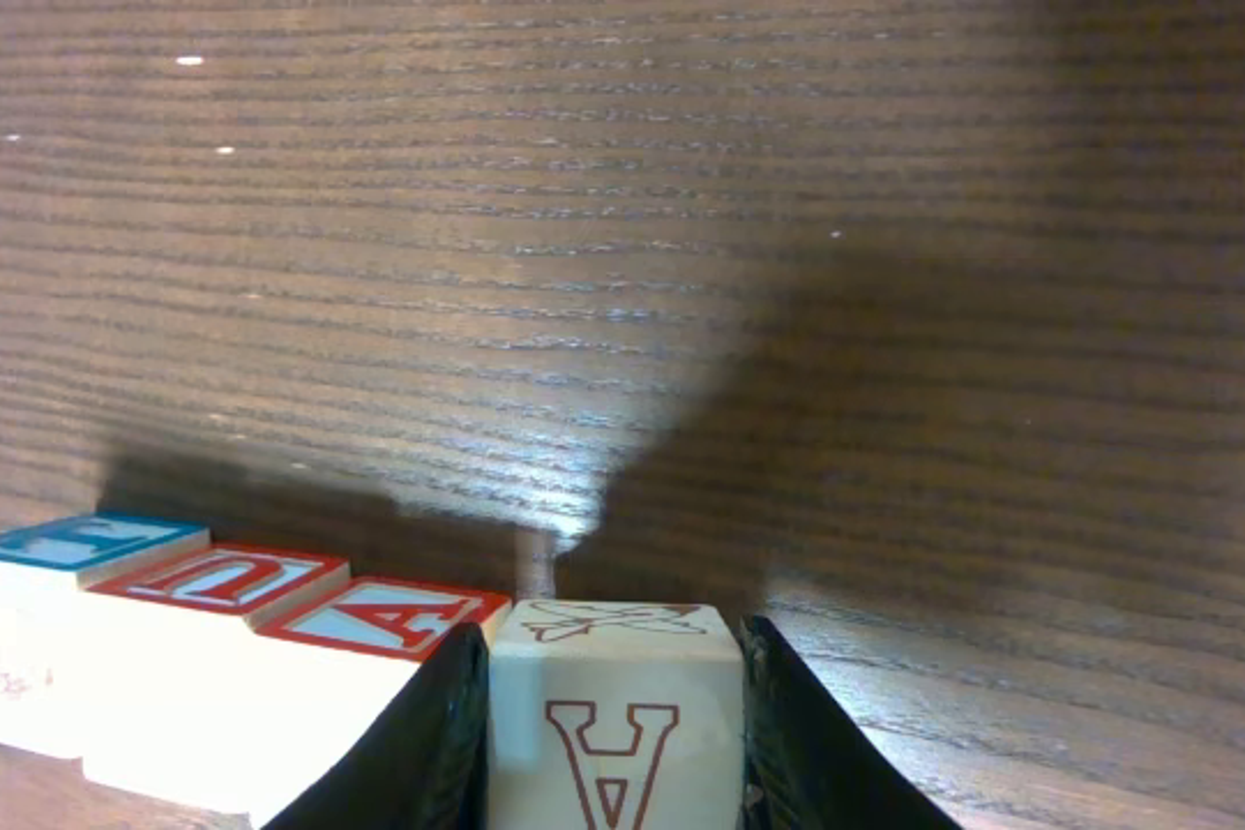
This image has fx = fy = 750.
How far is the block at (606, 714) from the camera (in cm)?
8.0
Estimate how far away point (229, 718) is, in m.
0.11
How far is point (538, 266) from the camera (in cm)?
12.1
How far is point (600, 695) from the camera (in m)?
0.08
